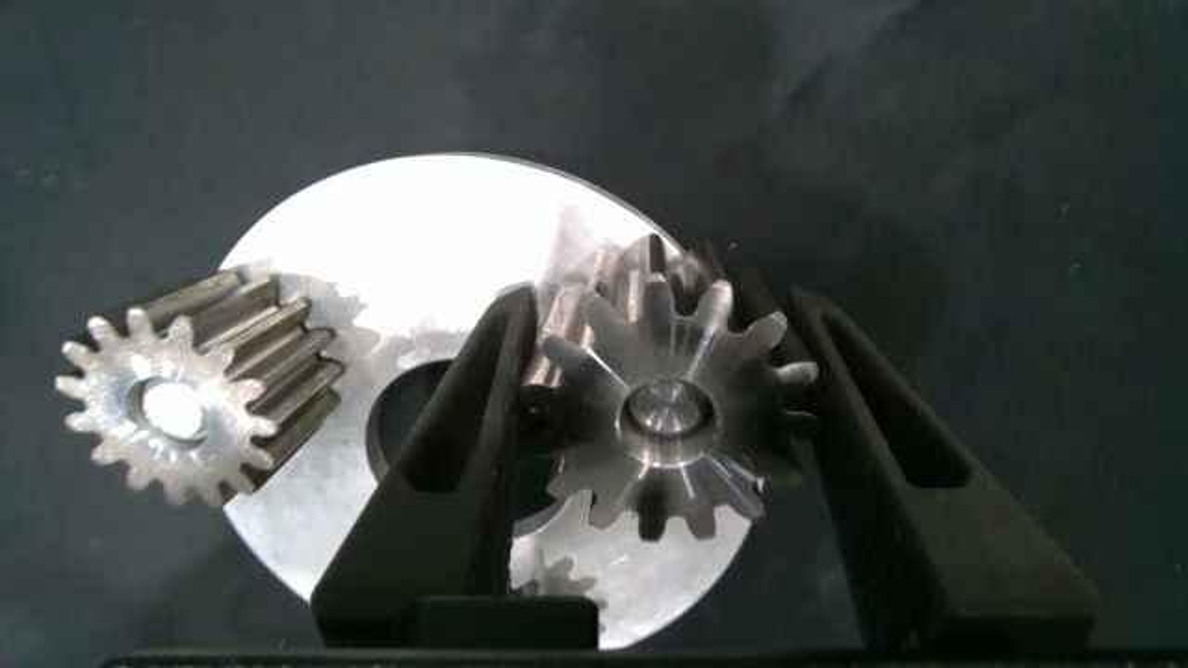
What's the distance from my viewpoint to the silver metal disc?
Its depth is about 12.5 cm.
